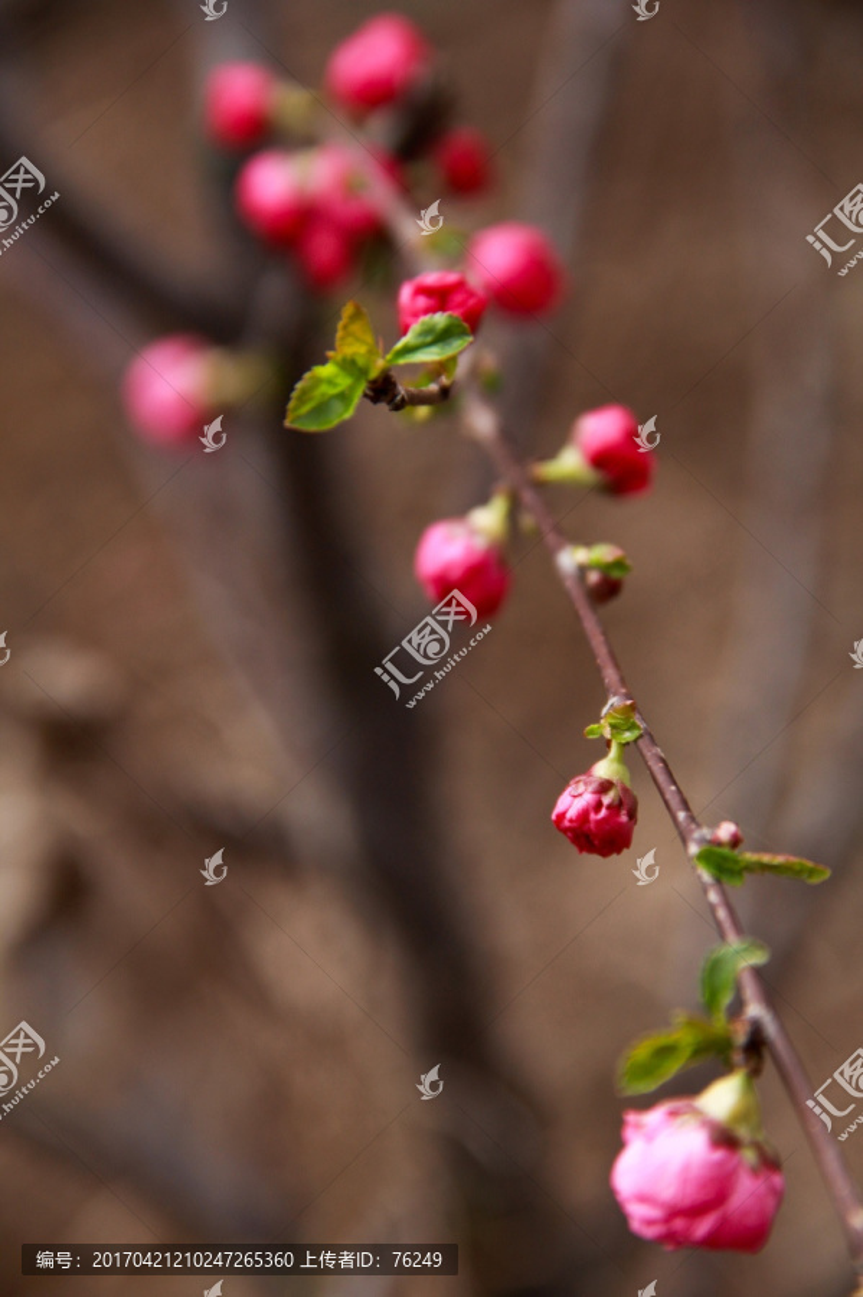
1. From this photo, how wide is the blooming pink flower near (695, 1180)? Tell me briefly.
Probably around 2 cm.
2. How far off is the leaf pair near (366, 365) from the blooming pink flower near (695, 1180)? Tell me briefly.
Straight line: 9 cm.
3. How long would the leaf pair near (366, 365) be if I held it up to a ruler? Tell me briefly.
Roughly 2 cm.
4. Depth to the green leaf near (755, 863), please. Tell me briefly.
14 cm, roughly.
